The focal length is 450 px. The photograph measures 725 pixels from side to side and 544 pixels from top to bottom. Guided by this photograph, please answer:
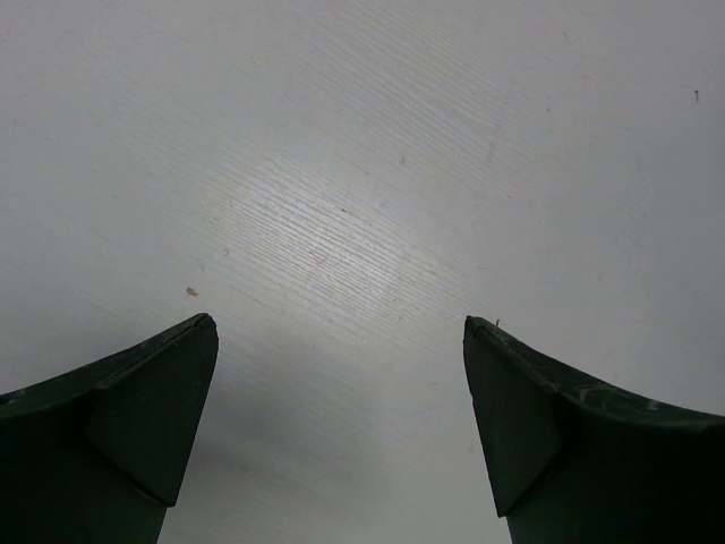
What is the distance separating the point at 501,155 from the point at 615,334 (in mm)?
154

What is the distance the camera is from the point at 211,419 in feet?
0.819

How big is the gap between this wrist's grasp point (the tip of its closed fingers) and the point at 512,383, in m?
0.063

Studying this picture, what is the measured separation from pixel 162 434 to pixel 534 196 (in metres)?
0.281

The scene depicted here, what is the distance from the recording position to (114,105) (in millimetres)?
247

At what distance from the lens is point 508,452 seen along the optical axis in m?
0.106

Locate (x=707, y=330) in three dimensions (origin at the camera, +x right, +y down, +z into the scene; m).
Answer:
(0.273, 0.042, 0.340)

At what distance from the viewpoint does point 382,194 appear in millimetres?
282

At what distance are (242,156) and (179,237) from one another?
0.196ft

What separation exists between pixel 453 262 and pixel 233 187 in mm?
146

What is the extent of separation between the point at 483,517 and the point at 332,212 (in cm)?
21.9

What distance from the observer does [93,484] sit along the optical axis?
0.266 feet

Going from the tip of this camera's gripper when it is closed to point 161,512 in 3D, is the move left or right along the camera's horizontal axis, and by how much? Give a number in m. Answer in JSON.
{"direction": "left", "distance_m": 0.043}

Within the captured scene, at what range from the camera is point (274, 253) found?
26.4cm

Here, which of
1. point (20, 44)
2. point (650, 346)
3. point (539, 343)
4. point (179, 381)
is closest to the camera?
point (179, 381)

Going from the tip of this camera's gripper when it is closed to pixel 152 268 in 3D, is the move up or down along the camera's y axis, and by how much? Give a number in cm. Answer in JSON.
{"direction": "up", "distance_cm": 2.1}

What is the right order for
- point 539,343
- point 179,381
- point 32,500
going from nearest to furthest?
point 32,500 → point 179,381 → point 539,343

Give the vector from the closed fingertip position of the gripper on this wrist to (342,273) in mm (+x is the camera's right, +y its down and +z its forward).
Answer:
(-2, -18, 124)

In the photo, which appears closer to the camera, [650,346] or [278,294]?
[278,294]

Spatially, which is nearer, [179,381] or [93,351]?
[179,381]

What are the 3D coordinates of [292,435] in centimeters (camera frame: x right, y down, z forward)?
(-3.6, 9.3, 26.0)

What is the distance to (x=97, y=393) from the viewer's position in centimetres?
8.2

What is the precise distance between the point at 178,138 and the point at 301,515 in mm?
230

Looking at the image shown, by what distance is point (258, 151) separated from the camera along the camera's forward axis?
26.5 cm

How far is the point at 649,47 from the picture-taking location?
13.44 inches

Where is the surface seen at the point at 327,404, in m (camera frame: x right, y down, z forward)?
(-0.016, 0.076, 0.266)

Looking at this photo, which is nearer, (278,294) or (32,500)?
(32,500)
